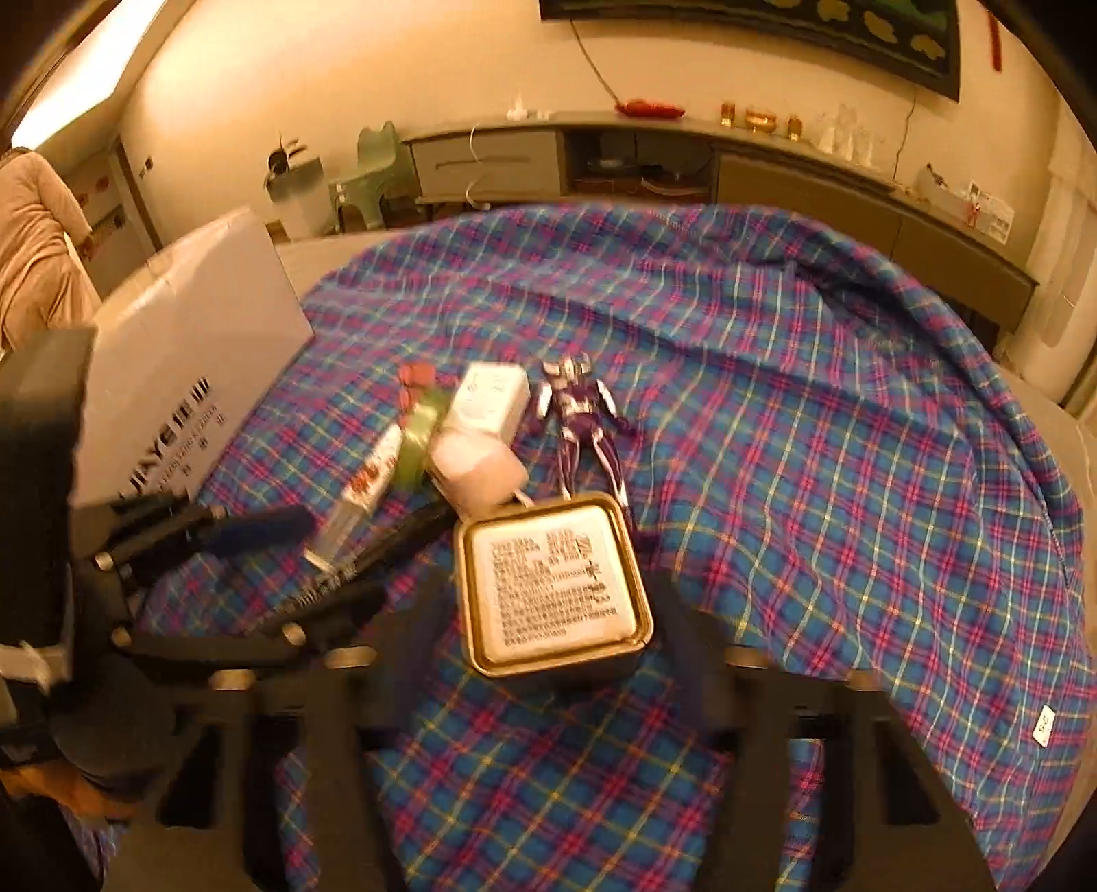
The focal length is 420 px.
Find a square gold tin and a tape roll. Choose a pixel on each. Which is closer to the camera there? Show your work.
Square gold tin: pixel (554, 599), depth: about 10.1 cm
Tape roll: pixel (424, 419), depth: about 16.1 cm
Comparison: 10.1 < 16.1
Closer to the camera: square gold tin
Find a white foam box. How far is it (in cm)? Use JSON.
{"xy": [199, 333], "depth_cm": 17.9}
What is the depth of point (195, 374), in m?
0.183
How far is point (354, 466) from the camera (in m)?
0.202
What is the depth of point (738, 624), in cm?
11.5
